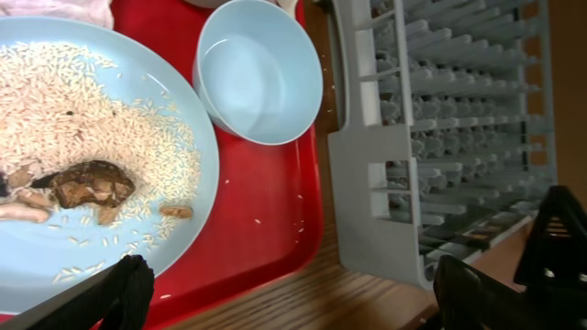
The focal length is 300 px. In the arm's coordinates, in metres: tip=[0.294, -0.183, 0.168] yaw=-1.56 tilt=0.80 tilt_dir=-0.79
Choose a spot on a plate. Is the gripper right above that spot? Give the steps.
Plate: pixel (39, 253)
Going straight down, the gripper lands at: (163, 219)
Offset right in the image ≈ -0.075 m
Offset up in the image ≈ -0.017 m
Image right, in the arm's axes = (cos(yaw), sin(yaw)) = (cos(-1.56), sin(-1.56)) = (0.011, -1.000)
Image up, in the arm's axes = (-sin(yaw), cos(yaw)) = (1.000, 0.011)
Move = offset right × image right + offset up × image up = -0.075 × (0.011, -1.000) + (-0.017) × (1.000, 0.011) = (-0.018, 0.075) m
New position = tip + move = (0.294, -0.183) + (-0.018, 0.075) = (0.276, -0.108) m
Length of the move = √((-0.018)² + 0.075²) = 0.077 m
Lined up (within 0.02 m)? 0.077 ≥ 0.02, so no
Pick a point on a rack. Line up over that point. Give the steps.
Rack: pixel (441, 184)
Going straight down, the gripper lands at: (163, 219)
Offset right in the image ≈ 0.402 m
Offset up in the image ≈ 0.030 m
Image right, in the arm's axes = (cos(yaw), sin(yaw)) = (cos(-1.56), sin(-1.56)) = (0.011, -1.000)
Image up, in the arm's axes = (-sin(yaw), cos(yaw)) = (1.000, 0.011)
Move = offset right × image right + offset up × image up = 0.402 × (0.011, -1.000) + 0.030 × (1.000, 0.011) = (0.034, -0.402) m
New position = tip + move = (0.294, -0.183) + (0.034, -0.402) = (0.328, -0.585) m
Length of the move = √(0.034² + (-0.402)²) = 0.403 m
Already lined up (within 0.02 m)? 0.403 ≥ 0.02, so no
